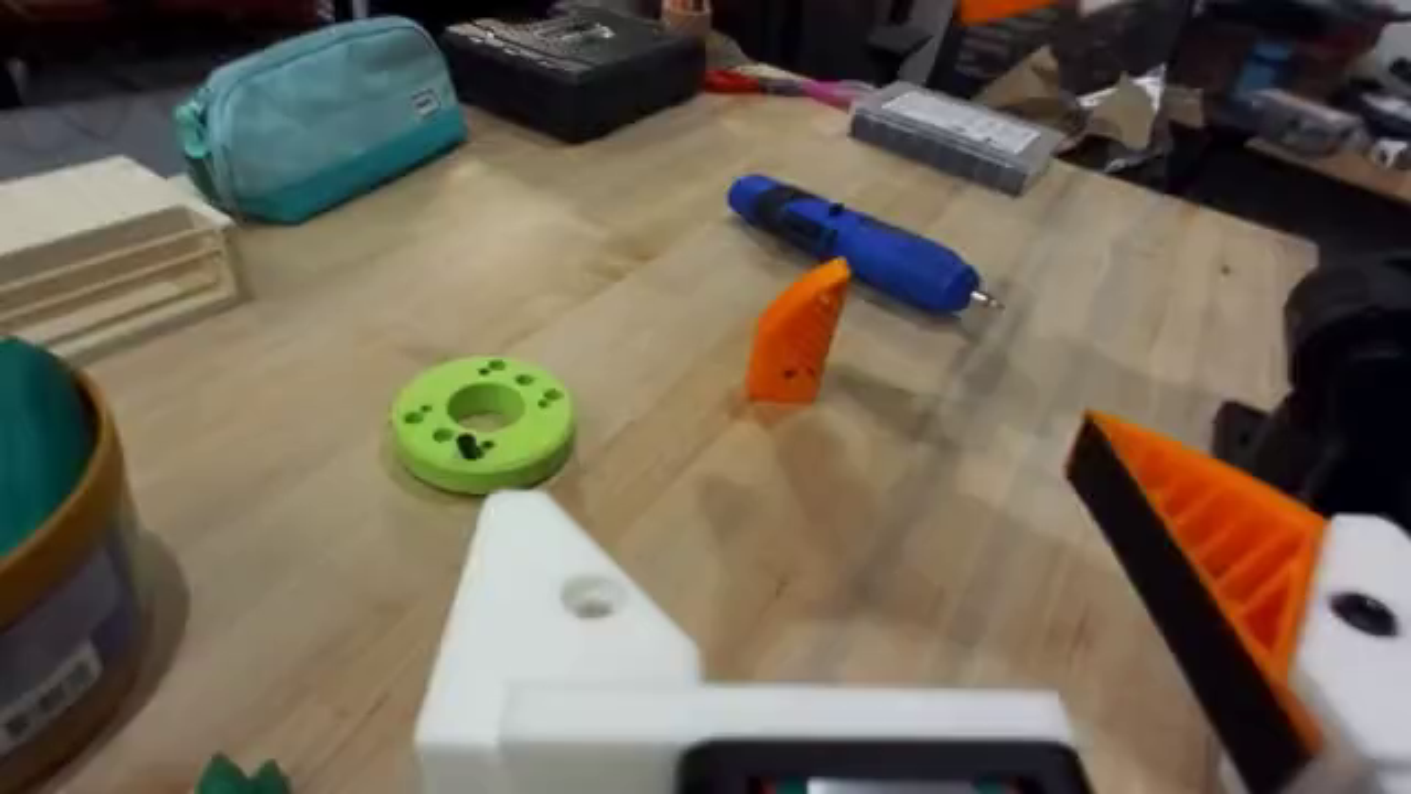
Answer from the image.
The estimated width of the bright-green disc is 84 mm.
Of the teal pouch and the bright-green disc, nearest the camera position is the bright-green disc.
